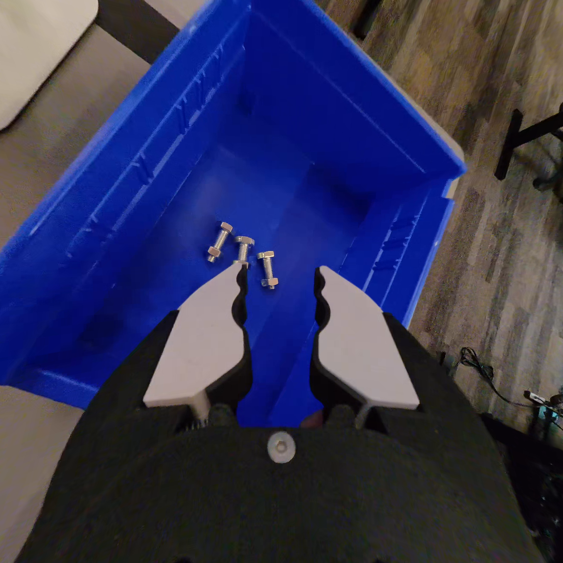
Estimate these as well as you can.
Guess how far the spot at x=395, y=372 is from the lens. Report lengths in mm. Just the number.
70
Of the wood-pattern floor at x=487, y=106 and the blue bin at x=335, y=100, which lies nearer to the camera?
blue bin
What's the camera's distance to the spot at x=144, y=191? Report lengths in mm. Just the number.
163
Say the depth of the spot at x=525, y=332. Report lengths in mm. Just the number.
1668
Give me the depth of the spot at x=443, y=35. Report lengths in mm. Just the number.
1468
Depth estimate for the spot at x=81, y=41, please. Report lengths in mm. Just the number.
196
